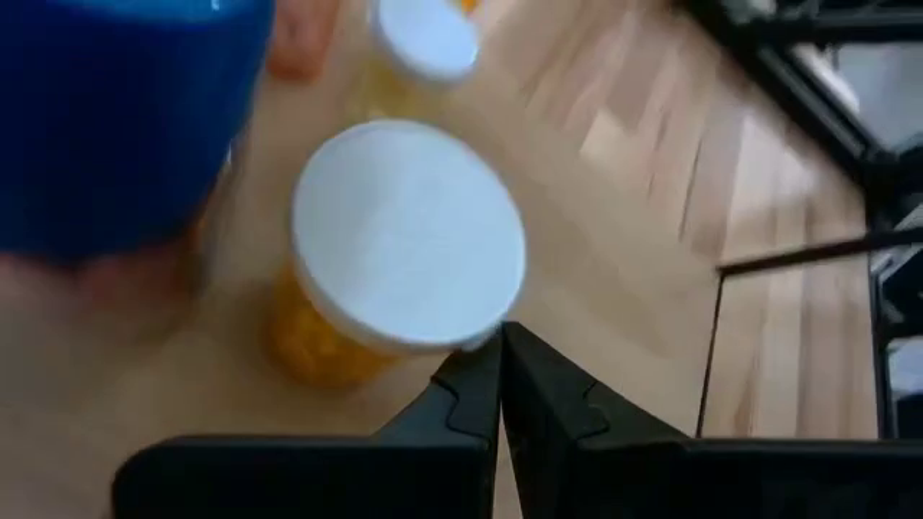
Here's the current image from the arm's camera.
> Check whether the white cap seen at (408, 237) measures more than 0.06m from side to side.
No.
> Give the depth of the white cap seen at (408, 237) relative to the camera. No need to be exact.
0.08m.
